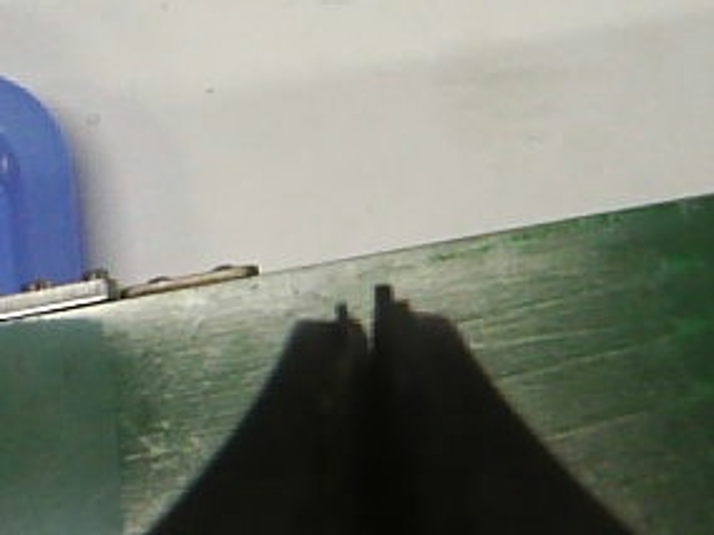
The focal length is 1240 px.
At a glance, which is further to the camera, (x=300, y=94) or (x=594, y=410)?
(x=300, y=94)

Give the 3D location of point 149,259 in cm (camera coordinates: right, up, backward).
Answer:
(-5.8, 0.2, -34.6)

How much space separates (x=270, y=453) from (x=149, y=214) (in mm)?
269

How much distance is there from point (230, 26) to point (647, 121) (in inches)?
4.95

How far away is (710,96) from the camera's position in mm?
358

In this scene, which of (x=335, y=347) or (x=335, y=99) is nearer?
(x=335, y=347)

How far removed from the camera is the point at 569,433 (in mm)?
277

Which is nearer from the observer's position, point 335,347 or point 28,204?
point 335,347

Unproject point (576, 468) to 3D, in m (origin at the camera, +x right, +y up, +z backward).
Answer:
(0.048, -0.043, -0.276)

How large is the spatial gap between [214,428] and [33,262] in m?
0.072

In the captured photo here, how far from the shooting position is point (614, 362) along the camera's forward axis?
0.280 m

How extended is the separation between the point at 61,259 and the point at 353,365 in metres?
0.226

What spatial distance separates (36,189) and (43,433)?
2.83 inches

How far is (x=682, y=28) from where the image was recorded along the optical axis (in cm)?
36.3

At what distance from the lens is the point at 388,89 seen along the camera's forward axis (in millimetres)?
359

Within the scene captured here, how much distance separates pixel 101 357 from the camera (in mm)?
280

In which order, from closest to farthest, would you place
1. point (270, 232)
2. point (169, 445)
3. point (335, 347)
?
point (335, 347) → point (169, 445) → point (270, 232)

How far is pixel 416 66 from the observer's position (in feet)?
1.182

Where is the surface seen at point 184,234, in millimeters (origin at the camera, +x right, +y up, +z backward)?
(-48, 9, -348)

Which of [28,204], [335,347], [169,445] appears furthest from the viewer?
[28,204]

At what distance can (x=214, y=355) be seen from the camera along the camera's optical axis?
28.1 centimetres

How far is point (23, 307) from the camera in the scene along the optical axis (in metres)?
0.284

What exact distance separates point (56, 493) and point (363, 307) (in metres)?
0.077
